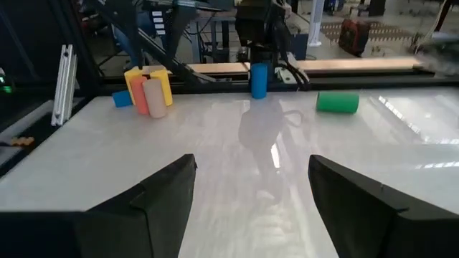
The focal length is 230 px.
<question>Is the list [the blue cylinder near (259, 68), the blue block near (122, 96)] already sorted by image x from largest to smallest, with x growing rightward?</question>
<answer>Yes.</answer>
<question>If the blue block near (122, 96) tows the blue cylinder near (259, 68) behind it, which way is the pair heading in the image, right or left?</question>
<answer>Left.</answer>
